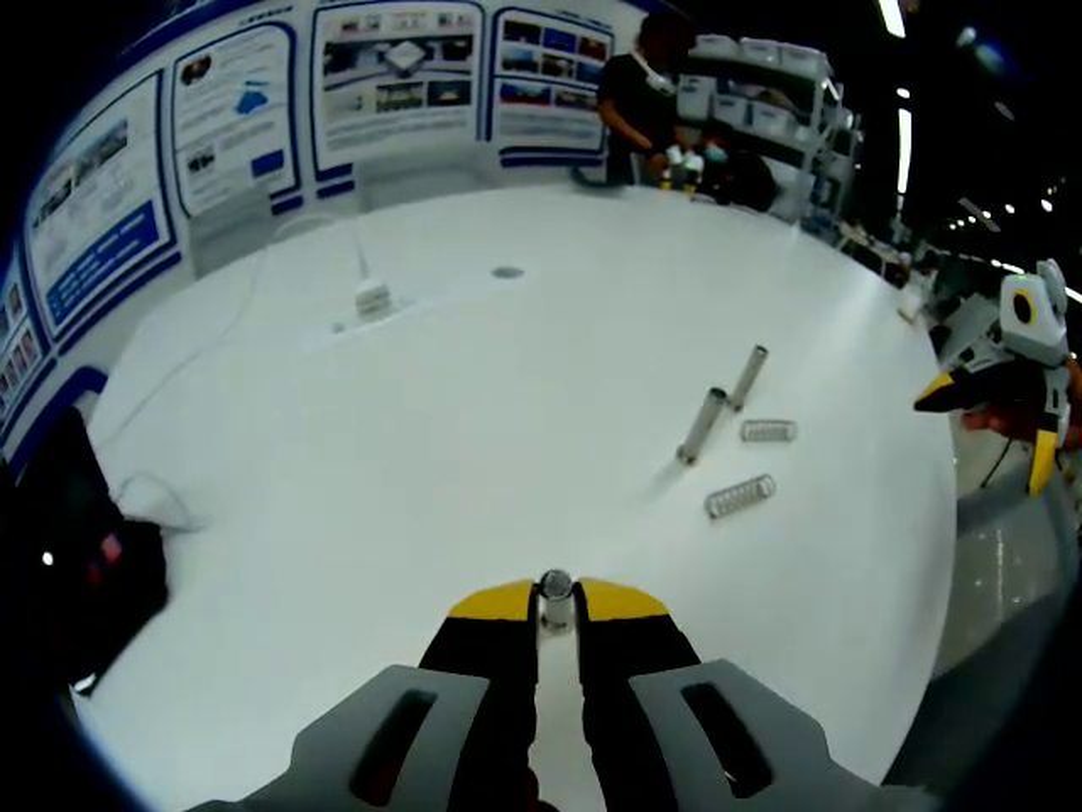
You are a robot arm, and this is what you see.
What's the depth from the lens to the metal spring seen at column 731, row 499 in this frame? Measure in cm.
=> About 19.3 centimeters.
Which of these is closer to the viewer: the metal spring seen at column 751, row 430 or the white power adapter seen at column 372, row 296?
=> The metal spring.
